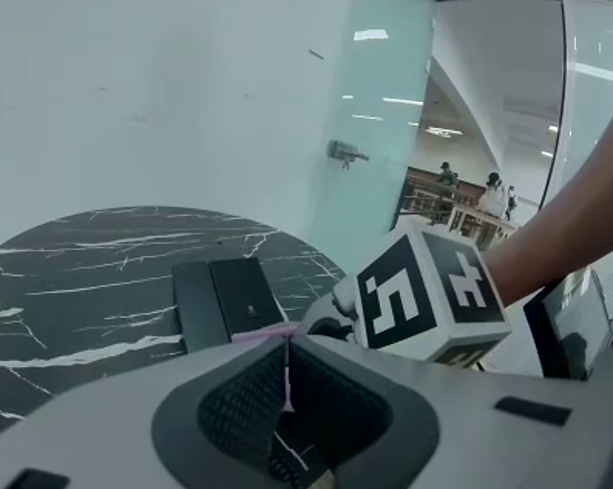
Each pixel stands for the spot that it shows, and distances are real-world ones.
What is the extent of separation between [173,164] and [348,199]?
0.922 m

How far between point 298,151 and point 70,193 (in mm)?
875

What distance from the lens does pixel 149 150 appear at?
23.90 inches

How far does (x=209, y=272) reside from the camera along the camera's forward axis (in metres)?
0.275

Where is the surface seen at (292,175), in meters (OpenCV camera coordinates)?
(-0.060, -0.308, 0.999)

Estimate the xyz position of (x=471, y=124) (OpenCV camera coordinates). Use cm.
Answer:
(278.5, -192.7, 317.2)

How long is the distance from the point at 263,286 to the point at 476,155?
17.281 ft

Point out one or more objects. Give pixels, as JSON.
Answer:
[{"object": "round black marble table", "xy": [54, 295]}]

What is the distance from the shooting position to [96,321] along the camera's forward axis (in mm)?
246

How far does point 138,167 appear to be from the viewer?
0.605 meters

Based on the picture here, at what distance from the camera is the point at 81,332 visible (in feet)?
0.725

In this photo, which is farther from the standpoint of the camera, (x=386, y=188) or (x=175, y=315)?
(x=386, y=188)

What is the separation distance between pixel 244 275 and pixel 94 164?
0.653m

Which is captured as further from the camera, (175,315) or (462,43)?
(462,43)

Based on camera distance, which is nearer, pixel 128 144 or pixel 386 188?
pixel 128 144

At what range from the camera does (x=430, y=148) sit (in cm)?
434.6

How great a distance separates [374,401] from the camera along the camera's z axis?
66 millimetres

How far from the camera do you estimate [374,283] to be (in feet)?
0.453
